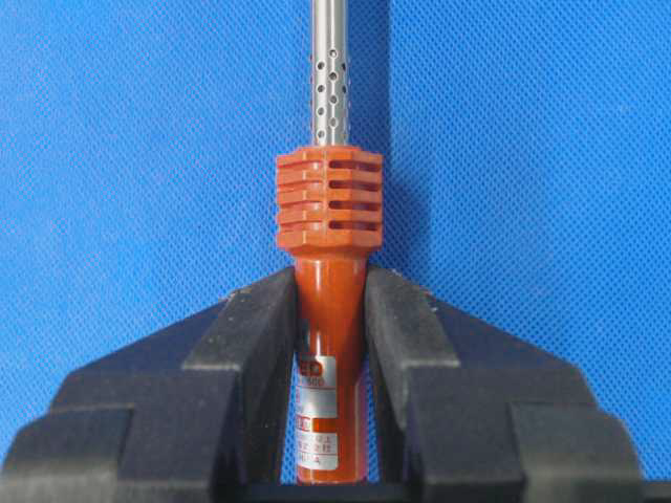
additional distance pixel <356, 354> beyond pixel <458, 445>: 7.8 centimetres
depth of pixel <303, 221>: 14.6 centimetres
pixel <491, 134> depth value: 15.1 centimetres
